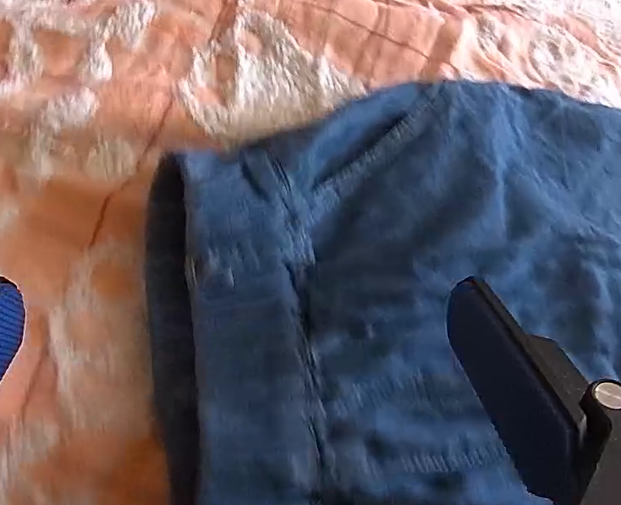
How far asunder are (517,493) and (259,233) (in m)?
0.130

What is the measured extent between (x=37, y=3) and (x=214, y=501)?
218 mm

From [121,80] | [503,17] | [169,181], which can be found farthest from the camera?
[503,17]

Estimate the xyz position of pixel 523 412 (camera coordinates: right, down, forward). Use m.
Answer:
(0.038, 0.029, 0.084)

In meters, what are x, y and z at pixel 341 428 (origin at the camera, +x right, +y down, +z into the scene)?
(0.010, 0.053, 0.150)

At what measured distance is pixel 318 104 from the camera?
22.3cm

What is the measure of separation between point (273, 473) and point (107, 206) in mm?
111

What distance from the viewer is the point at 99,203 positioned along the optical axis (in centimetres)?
18.0

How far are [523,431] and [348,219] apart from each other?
4.56 inches

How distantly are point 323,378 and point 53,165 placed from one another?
125 millimetres

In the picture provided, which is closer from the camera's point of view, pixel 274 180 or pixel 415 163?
pixel 274 180

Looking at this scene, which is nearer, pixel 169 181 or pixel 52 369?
pixel 52 369

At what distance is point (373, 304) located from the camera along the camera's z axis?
173mm

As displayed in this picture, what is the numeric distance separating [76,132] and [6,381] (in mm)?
101

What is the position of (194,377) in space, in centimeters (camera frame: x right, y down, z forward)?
(-3.4, 3.9, 15.3)

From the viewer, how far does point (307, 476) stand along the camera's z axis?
140 millimetres

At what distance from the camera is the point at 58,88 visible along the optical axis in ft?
0.615

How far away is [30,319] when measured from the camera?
153mm

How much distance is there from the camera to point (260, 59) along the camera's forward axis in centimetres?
22.0

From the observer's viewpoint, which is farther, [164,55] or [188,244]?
[164,55]

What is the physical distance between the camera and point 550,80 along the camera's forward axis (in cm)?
28.7

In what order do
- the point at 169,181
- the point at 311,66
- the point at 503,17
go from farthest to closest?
1. the point at 503,17
2. the point at 311,66
3. the point at 169,181

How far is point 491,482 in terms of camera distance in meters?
0.157
